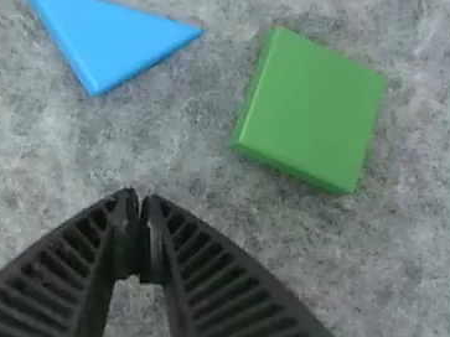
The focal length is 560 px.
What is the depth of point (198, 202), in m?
0.15
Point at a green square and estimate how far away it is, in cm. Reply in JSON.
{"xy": [306, 122], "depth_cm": 15.1}
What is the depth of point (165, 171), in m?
0.15
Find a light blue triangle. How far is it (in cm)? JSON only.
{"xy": [110, 41], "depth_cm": 14.4}
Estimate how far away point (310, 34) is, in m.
0.17
